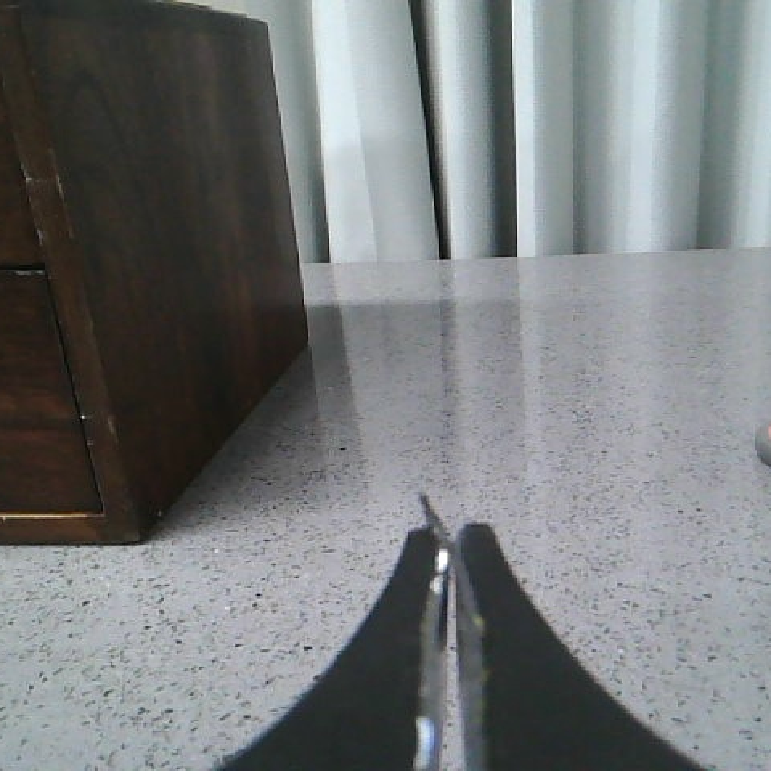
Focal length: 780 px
- gripper lateral delta to the drawer located at (5, 429): left 16.6 centimetres
- gripper advance to level with the drawer located at (5, 429): 17.7 centimetres
